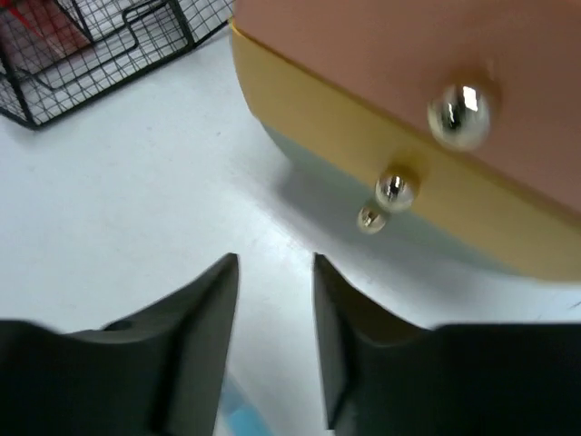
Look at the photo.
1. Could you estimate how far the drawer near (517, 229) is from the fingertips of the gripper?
About 4.1 inches.
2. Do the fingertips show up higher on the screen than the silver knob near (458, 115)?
No.
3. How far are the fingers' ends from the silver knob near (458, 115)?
About 3.4 inches.
